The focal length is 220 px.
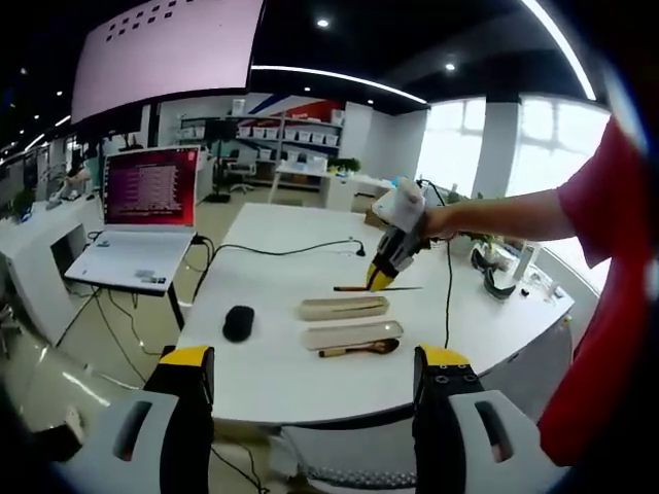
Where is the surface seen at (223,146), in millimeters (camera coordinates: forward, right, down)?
(3687, -1986, -2067)

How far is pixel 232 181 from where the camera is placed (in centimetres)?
475.3

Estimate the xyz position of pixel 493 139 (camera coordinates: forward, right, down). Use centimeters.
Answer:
(222.0, 259.3, -168.1)

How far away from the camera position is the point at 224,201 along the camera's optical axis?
3924mm

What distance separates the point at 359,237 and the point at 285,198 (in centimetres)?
368.6

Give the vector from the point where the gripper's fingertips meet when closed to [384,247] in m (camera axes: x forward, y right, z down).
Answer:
(0.262, 0.114, -0.055)

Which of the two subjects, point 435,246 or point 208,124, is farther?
point 208,124

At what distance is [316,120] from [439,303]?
236.50 inches

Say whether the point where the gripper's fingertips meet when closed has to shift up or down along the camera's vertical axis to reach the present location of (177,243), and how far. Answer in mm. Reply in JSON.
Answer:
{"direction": "up", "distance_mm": 68}

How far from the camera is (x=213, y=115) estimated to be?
4.922 metres

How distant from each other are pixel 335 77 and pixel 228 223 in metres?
4.393

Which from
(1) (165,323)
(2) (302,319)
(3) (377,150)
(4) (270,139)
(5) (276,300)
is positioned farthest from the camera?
(3) (377,150)

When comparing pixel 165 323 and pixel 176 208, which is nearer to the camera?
pixel 176 208

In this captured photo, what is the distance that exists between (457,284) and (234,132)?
427.3 cm

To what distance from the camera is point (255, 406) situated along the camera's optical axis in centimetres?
28.3

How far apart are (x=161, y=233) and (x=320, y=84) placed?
617.4 cm

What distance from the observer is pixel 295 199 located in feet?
14.615

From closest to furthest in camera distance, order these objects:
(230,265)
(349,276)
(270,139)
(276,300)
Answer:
(276,300) → (230,265) → (349,276) → (270,139)

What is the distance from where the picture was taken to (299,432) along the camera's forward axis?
0.809 ft

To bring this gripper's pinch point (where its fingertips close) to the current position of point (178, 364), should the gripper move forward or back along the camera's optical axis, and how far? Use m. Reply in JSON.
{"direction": "back", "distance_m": 0.049}

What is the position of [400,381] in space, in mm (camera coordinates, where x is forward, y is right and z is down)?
(363, 155, 266)

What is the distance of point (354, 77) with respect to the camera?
11.280 ft

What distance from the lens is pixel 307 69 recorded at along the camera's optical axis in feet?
10.671

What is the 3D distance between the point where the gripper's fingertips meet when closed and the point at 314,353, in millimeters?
329

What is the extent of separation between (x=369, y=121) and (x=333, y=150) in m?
1.456

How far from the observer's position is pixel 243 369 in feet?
1.126

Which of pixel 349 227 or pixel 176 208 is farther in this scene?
pixel 349 227
